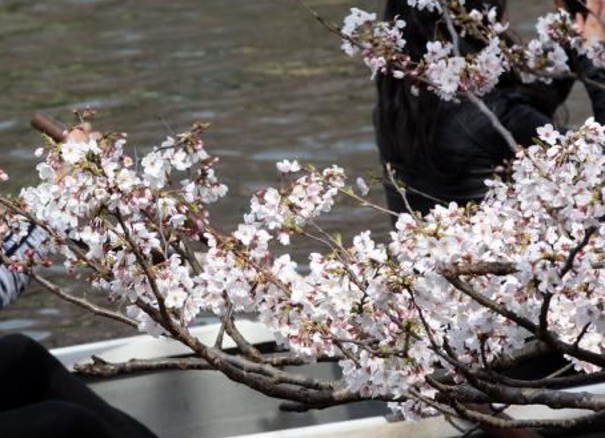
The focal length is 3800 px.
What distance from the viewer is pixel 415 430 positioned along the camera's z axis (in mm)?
10548

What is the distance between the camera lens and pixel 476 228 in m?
7.78

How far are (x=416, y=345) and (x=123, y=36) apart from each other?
18.6 metres

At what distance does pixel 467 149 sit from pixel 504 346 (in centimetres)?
291

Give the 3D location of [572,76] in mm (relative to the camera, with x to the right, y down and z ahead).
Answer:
(759, -401, 10691)

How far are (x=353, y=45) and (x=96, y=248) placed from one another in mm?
2102

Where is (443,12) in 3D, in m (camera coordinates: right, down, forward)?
(0.37, -0.54, 9.88)

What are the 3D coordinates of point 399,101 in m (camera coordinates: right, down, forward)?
(0.29, -0.35, 11.32)

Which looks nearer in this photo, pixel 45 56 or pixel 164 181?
pixel 164 181

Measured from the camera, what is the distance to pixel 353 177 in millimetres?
19646

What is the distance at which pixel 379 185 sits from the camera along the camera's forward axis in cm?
1863

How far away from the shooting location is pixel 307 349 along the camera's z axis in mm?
8120

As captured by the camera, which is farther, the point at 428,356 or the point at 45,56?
the point at 45,56

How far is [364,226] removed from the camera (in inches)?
692

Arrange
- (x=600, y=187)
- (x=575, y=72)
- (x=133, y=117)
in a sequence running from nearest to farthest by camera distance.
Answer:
1. (x=600, y=187)
2. (x=575, y=72)
3. (x=133, y=117)

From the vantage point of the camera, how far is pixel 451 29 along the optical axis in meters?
9.95

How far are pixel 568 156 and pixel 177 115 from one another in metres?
14.9

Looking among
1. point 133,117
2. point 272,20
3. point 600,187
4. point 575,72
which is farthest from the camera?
point 272,20

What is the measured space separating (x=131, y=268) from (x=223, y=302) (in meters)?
0.33

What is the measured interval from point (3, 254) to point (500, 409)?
136 centimetres

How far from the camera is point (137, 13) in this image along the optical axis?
1087 inches

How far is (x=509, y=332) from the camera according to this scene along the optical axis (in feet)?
27.0

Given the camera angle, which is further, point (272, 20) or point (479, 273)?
point (272, 20)
